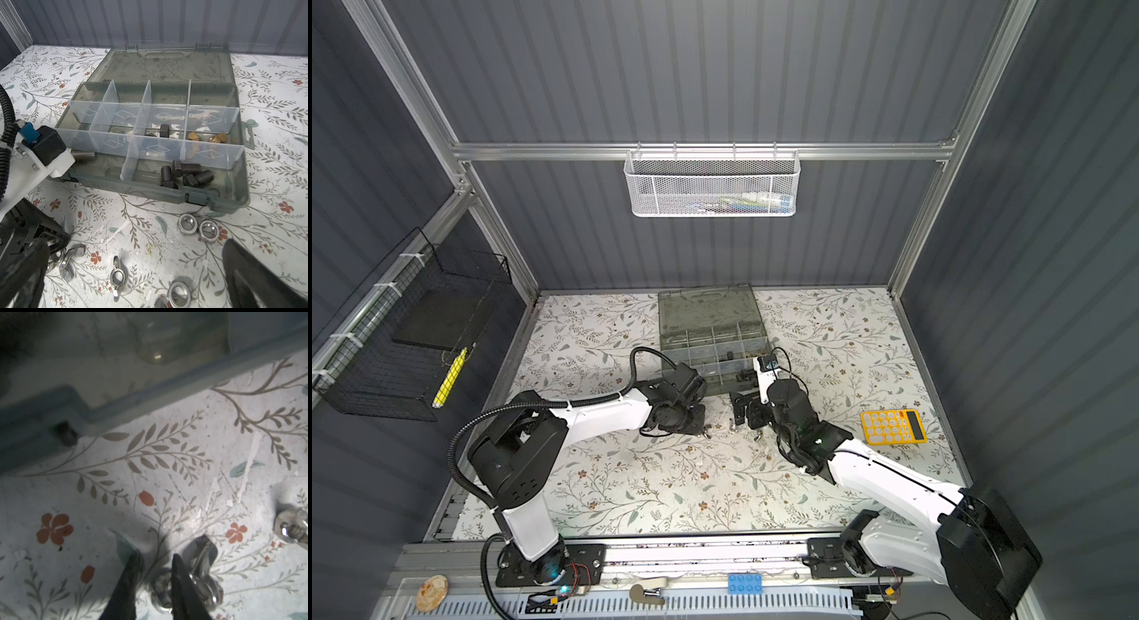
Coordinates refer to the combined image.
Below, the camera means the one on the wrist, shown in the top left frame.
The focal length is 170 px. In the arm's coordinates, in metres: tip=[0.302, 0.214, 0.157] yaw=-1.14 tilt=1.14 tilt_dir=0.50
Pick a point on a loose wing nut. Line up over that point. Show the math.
Loose wing nut: pixel (118, 277)
Going straight down, the gripper lands at: (154, 273)
Offset right in the picture ~ -0.043 m
Offset up in the picture ~ -0.002 m
Picture right, in the arm's axes = (cos(yaw), sin(yaw)) = (cos(-1.14), sin(-1.14)) = (0.418, -0.909)
Picture up, in the arm's axes = (-sin(yaw), cos(yaw)) = (0.909, 0.418)
Move = offset right * picture right + offset up * picture up = -0.043 * (0.418, -0.909) + (-0.002) * (0.909, 0.418) = (-0.020, 0.038) m
Goal = tip + move = (0.302, 0.214) + (-0.020, 0.038) = (0.282, 0.252) m
Length of the move = sqrt((-0.020)**2 + 0.038**2) = 0.043 m
Lined up before the move (within 0.02 m)? 0.043 >= 0.02, so no
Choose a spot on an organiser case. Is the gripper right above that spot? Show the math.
Organiser case: pixel (243, 190)
Going straight down, the gripper lands at: (154, 273)
Offset right in the picture ~ 0.115 m
Offset up in the picture ~ 0.070 m
Picture right, in the arm's axes = (cos(yaw), sin(yaw)) = (cos(-1.14), sin(-1.14)) = (0.418, -0.909)
Picture up, in the arm's axes = (-sin(yaw), cos(yaw)) = (0.909, 0.418)
Move = offset right * picture right + offset up * picture up = 0.115 * (0.418, -0.909) + 0.070 * (0.909, 0.418) = (0.112, -0.075) m
Goal = tip + move = (0.302, 0.214) + (0.112, -0.075) = (0.414, 0.139) m
Length of the move = sqrt(0.112**2 + (-0.075)**2) = 0.135 m
Lined up (within 0.02 m)? 0.135 >= 0.02, so no
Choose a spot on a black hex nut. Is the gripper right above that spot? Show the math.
Black hex nut: pixel (164, 130)
Going straight down, the gripper lands at: (154, 273)
Offset right in the picture ~ 0.035 m
Offset up in the picture ~ 0.185 m
Picture right, in the arm's axes = (cos(yaw), sin(yaw)) = (cos(-1.14), sin(-1.14)) = (0.418, -0.909)
Picture up, in the arm's axes = (-sin(yaw), cos(yaw)) = (0.909, 0.418)
Move = offset right * picture right + offset up * picture up = 0.035 * (0.418, -0.909) + 0.185 * (0.909, 0.418) = (0.183, 0.046) m
Goal = tip + move = (0.302, 0.214) + (0.183, 0.046) = (0.485, 0.260) m
Length of the move = sqrt(0.183**2 + 0.046**2) = 0.189 m
Lined up (within 0.02 m)? 0.189 >= 0.02, so no
